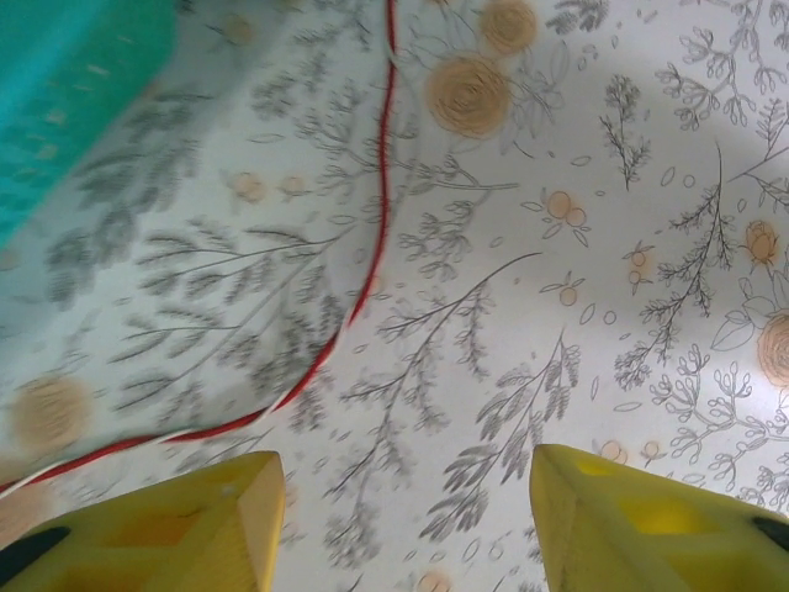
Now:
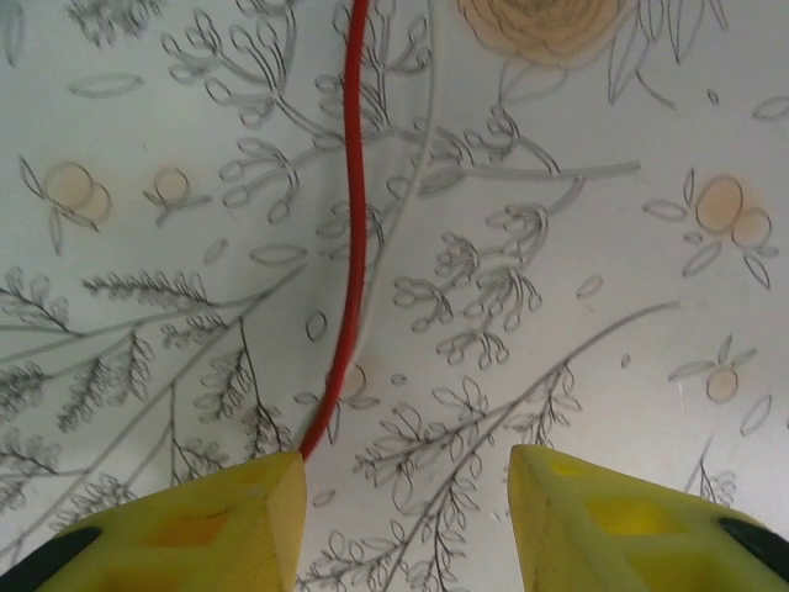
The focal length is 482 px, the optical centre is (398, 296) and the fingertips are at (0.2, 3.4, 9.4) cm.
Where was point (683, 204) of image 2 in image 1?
[541, 203]
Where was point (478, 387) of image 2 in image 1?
[441, 291]
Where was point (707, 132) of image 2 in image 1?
[549, 170]
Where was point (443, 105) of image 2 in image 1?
[422, 153]
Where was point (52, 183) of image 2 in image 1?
[234, 181]
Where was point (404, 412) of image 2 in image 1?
[403, 303]
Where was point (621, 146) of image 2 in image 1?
[509, 175]
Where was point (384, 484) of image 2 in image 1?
[391, 342]
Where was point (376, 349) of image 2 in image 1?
[389, 269]
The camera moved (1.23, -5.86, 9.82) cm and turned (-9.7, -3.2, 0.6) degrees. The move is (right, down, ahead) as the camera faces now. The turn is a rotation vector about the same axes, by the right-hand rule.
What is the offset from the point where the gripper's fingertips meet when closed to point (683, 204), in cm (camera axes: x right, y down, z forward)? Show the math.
In image 1: (541, 203)
Lens distortion: small
With the camera's turn undone = (541, 203) rotated by (9.7, 3.2, -0.6) degrees = (577, 110)
Shift in x = 577 − 683 = -106 px
Pixels from centre = 577 − 398 = 179 px
Depth = (focal length × move right − pixels from centre × move ahead) / shift = (482 × 1.23 − 179 × 9.82) / (-106) = (592.86 − 1757.78) / (-106) = -1164.92 / (-106) = 11.0 cm
Right of the camera = (x − centre x) × depth / focal length = (683 − 398) × 11.0 / 482 = 6.5 cm
Down from the camera = (y − centre y) × depth / focal length = (204 − 296) × 11.0 / 482 = -2.1 cm
From the fingertips = (right, down, depth) − fingertips = (6.5, -2.1, 11.0) − (0.2, 3.4, 9.4) = (6.3, -5.5, 1.6) cm
Between the fingers? no
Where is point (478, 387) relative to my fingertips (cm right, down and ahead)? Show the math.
In image 1: (441, 291)
Lens distortion: small
With the camera's turn undone = (441, 291) rotated by (9.7, 3.2, -0.6) degrees = (469, 208)
Shift in y = 208 − 387 = -179 px
Pixels from centre = 208 − 296 = -88 px
Depth = (focal length × move down − pixels from centre × move ahead) / shift = (482 × (-5.86) − (-88) × 9.82) / (-179) = (-2824.52 − (-864.16)) / (-179) = -1960.36 / (-179) = 11.0 cm
Right of the camera = (x − centre x) × depth / focal length = (478 − 398) × 11.0 / 482 = 1.8 cm
Down from the camera = (y − centre y) × depth / focal length = (387 − 296) × 11.0 / 482 = 2.1 cm
From the fingertips = (right, down, depth) − fingertips = (1.8, 2.1, 11.0) − (0.2, 3.4, 9.4) = (1.6, -1.3, 1.6) cm
Between the fingers? no
